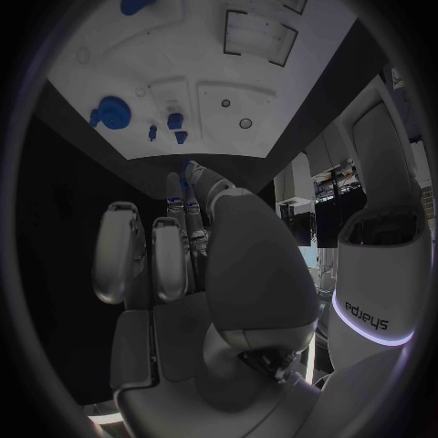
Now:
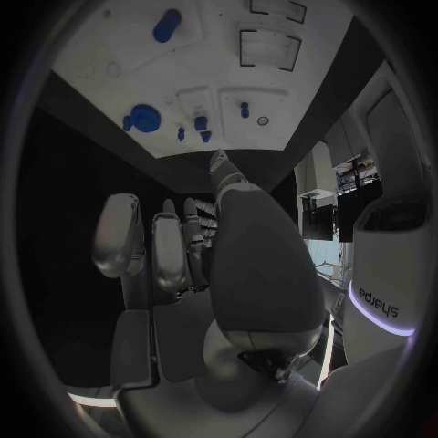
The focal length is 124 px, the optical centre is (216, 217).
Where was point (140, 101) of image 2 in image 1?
[109, 92]
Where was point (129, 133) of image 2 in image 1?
[96, 129]
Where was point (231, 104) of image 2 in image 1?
[210, 101]
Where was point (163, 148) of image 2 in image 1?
[135, 148]
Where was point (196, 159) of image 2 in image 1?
[171, 162]
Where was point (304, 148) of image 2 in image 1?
[287, 156]
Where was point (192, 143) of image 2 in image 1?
[165, 144]
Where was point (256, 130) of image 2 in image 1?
[238, 134]
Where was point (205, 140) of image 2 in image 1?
[180, 141]
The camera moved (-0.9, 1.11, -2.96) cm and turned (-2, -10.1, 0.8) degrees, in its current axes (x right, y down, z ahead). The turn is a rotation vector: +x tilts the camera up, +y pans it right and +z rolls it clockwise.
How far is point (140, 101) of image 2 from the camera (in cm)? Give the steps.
Same point in image 1: (109, 92)
Lens distortion: too large to triangulate
Depth ≈ 15.3 cm
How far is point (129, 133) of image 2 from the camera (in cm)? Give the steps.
Same point in image 1: (96, 129)
Lens distortion: too large to triangulate
Depth ≈ 22.3 cm
